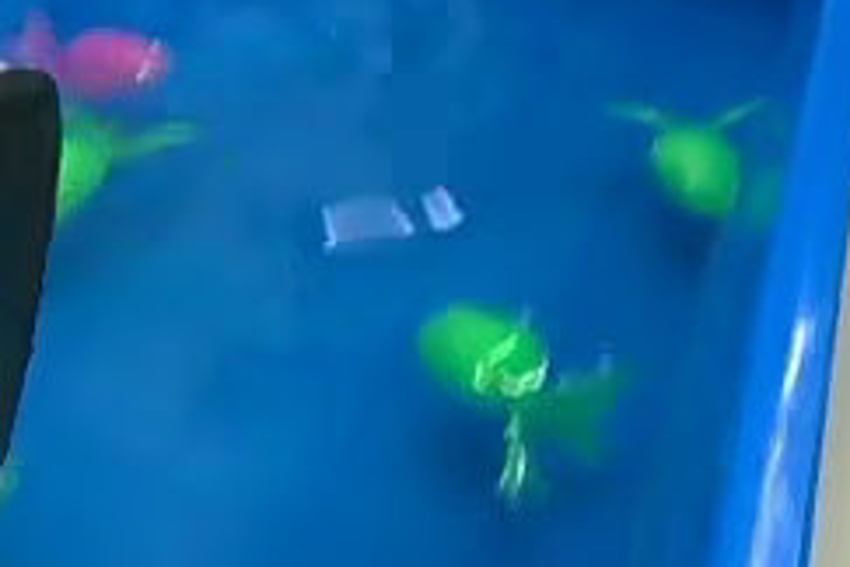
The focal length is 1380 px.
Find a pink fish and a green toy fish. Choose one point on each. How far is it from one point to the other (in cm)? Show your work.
Pink fish: at (110, 61), depth ≈ 30.0 cm
Green toy fish: at (92, 148), depth ≈ 27.8 cm
Offset in the image plane ≈ 2.0 cm
Depth offset = 30.0 - 27.8 = 2.2 cm
Total distance = √(offset in the image plane² + depth offset²) = √(2.0² + 2.2²) = 3.0 cm
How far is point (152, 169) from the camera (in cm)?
28.6
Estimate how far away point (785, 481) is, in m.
0.160
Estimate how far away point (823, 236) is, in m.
0.192
